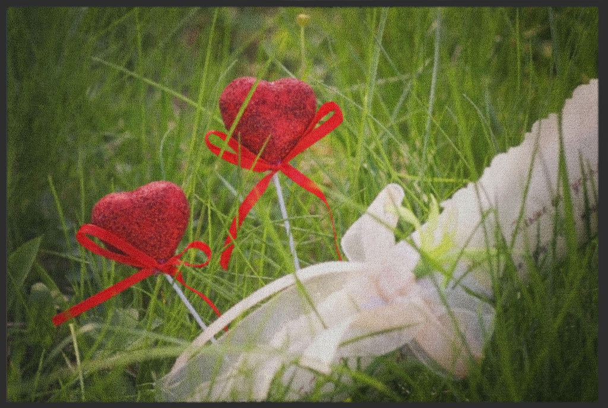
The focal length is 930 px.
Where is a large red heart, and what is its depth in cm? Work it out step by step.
Pixel: (269, 114)
Edge pixels: (219, 109), (312, 119)
Apparent size = √((312 - 219)² + (119 - 109)²) = 94 px
True size ≈ 4.4 cm
Distance from the camera = focal length × true size / apparent size = 930 × 4.4 / 94 = 43.5 cm
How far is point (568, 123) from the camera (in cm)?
41.5
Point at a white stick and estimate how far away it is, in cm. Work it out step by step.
Pixel: (285, 219)
Edge pixels: (275, 173), (298, 269)
Apparent size = √((298 - 275)² + (269 - 173)²) = 99 px
True size ≈ 4.8 cm
Distance from the camera = focal length × true size / apparent size = 930 × 4.8 / 99 = 45.1 cm
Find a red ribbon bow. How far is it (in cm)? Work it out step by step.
Pixel: (130, 260)
Edge pixels: (53, 317), (209, 257)
Apparent size = √((209 - 53)² + (317 - 257)²) = 167 px
True size ≈ 7.8 cm
Distance from the camera = focal length × true size / apparent size = 930 × 7.8 / 167 = 43.4 cm
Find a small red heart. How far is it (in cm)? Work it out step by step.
Pixel: (146, 218)
Edge pixels: (92, 213), (186, 222)
Apparent size = √((186 - 92)² + (222 - 213)²) = 94 px
True size ≈ 4.4 cm
Distance from the camera = focal length × true size / apparent size = 930 × 4.4 / 94 = 43.5 cm
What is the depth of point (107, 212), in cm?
41.8
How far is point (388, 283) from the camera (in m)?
0.410
